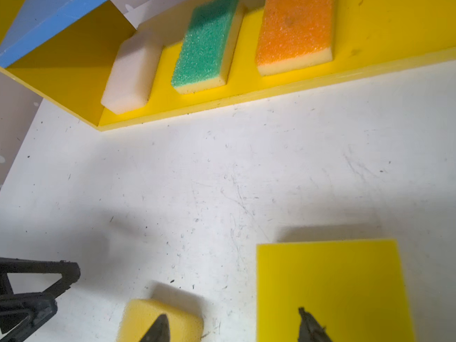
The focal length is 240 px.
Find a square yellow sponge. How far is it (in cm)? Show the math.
Pixel: (353, 274)
Endpoints: (256, 319), (411, 319)
Apparent size = 411 − 256 = 155 px
True size ≈ 8.3 cm
Depth = focal length × true size ÷ apparent size = 240 × 8.3 ÷ 155 = 12.9 cm
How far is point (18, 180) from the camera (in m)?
0.496
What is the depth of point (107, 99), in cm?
33.3
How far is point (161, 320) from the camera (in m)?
0.087
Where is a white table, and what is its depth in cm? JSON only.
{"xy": [371, 147], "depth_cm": 18.1}
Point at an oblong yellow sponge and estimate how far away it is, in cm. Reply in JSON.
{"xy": [187, 324], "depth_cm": 18.2}
